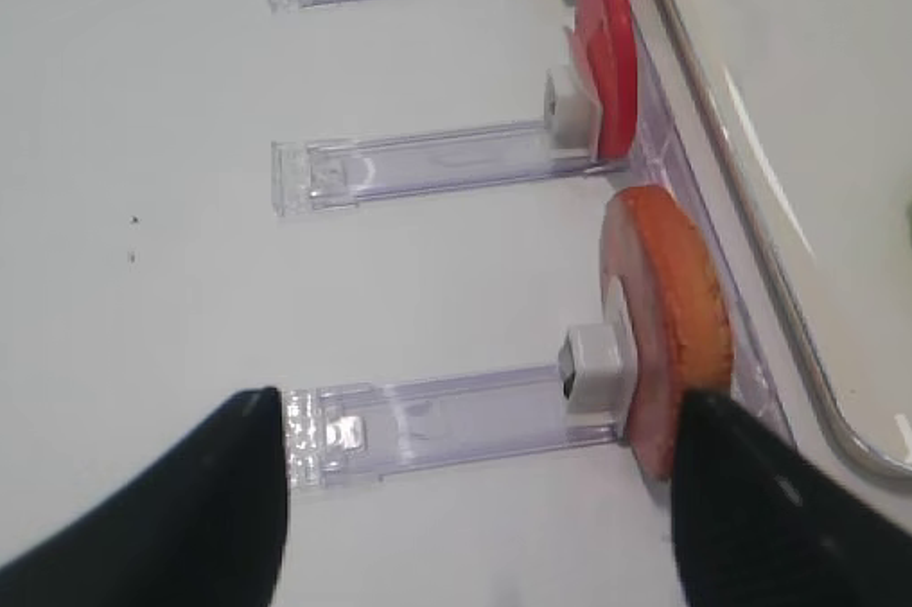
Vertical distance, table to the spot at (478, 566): 0 cm
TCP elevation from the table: 20 cm
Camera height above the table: 31 cm
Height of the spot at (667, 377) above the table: 8 cm
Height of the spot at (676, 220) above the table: 10 cm
